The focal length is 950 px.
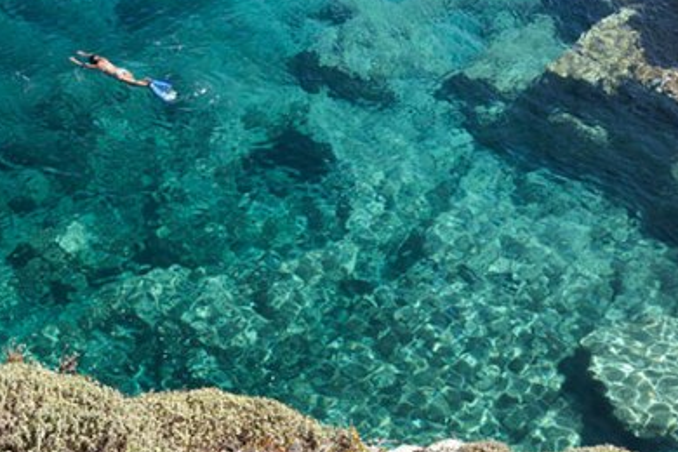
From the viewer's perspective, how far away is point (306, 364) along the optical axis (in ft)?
65.6

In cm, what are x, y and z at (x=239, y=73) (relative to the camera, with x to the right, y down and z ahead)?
(-284, -432, 2670)

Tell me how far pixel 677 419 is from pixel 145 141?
45.3 ft

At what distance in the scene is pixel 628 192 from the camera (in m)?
24.5

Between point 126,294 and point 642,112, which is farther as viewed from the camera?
point 642,112

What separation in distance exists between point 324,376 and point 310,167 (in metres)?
6.53

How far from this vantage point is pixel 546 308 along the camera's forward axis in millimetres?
21751

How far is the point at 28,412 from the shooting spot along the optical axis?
40.4ft

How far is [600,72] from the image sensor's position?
27563 mm

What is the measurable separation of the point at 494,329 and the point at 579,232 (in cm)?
390

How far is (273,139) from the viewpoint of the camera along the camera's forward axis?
986 inches

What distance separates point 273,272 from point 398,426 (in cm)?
468

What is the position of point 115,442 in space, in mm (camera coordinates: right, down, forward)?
(-2919, 2823, 12375)

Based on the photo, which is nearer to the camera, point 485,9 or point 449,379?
point 449,379

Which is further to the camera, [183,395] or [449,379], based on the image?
[449,379]

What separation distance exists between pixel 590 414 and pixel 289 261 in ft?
23.3

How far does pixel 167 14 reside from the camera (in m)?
27.9

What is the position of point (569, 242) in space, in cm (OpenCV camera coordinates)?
(538, 36, 2322)

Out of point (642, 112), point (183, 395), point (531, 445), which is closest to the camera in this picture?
point (183, 395)

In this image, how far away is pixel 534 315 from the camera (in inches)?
849

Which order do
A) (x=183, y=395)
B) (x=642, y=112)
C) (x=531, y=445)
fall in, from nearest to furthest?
(x=183, y=395) < (x=531, y=445) < (x=642, y=112)

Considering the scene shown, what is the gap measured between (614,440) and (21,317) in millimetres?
12339

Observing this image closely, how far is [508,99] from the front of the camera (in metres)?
26.8
